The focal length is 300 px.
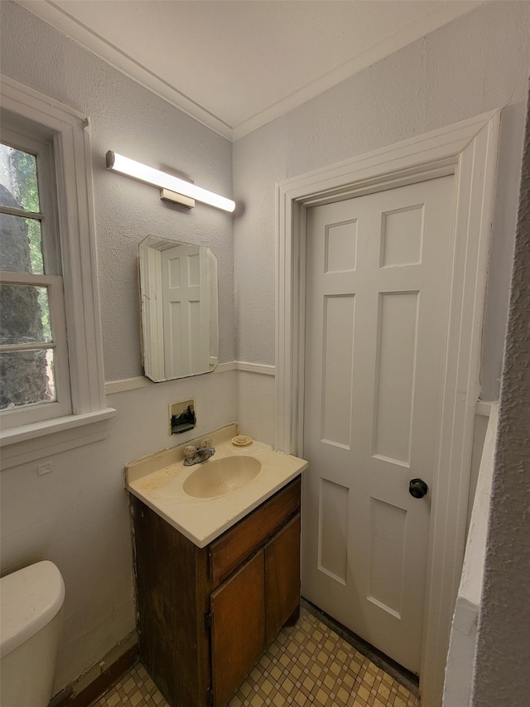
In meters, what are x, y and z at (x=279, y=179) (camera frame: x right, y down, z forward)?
(0.07, -0.78, 1.35)

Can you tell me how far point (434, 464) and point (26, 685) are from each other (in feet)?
4.49

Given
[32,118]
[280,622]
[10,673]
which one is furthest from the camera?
[280,622]

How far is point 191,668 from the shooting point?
1.01m

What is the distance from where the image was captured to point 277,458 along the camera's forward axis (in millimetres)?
1408

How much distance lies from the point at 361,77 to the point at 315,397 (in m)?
1.26

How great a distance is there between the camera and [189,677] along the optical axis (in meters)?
1.02

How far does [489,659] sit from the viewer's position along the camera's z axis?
0.86 feet

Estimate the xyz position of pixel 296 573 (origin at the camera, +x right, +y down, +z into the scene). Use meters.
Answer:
(0.15, 1.02, 1.39)

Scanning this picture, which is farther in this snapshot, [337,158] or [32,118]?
[337,158]

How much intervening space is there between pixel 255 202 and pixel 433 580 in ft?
5.63

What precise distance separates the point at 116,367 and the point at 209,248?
704 millimetres

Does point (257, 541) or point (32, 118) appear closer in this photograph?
point (32, 118)

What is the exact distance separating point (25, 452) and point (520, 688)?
119 centimetres

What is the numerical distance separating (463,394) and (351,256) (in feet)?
2.21

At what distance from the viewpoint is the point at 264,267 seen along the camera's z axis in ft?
4.80

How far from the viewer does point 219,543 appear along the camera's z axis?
3.25 ft

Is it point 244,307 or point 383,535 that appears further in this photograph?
point 244,307

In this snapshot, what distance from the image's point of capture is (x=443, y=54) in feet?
3.05

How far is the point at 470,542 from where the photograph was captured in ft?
1.27

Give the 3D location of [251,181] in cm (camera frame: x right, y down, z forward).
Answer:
(-7, -83, 146)

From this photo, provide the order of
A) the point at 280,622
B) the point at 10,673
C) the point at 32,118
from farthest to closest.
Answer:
the point at 280,622 → the point at 32,118 → the point at 10,673

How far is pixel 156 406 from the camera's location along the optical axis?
4.25 ft
